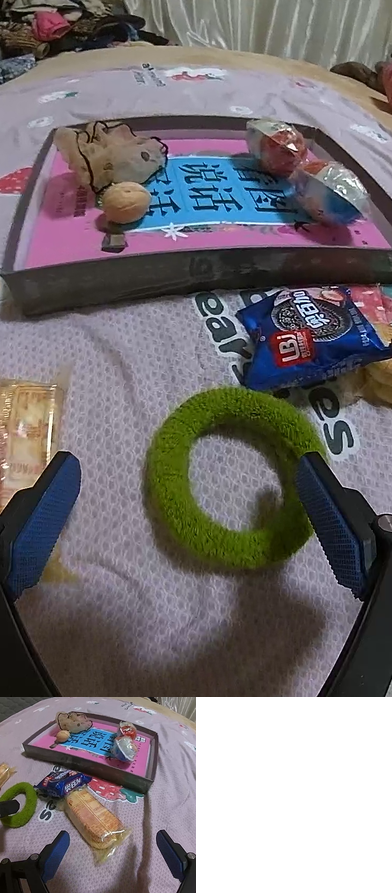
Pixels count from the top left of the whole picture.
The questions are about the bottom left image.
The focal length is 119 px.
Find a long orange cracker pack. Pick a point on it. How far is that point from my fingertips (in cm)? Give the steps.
Where the fingertips would meet: pixel (114, 831), depth ≈ 12.9 cm
Long orange cracker pack: pixel (93, 816), depth ≈ 13.2 cm
Forward = object depth − fingertip depth = 13.2 − 12.9 = 0.3 cm
Right of the fingertips ≈ -2.4 cm
Down from the fingertips ≈ -1.6 cm
Straight-line distance = √(forward² + right² + down²) = √(0.3² + (-2.4)² + (-1.6)²) = 2.9 cm
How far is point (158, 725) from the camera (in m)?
0.405
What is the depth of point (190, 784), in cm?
24.6
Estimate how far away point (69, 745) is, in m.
0.248
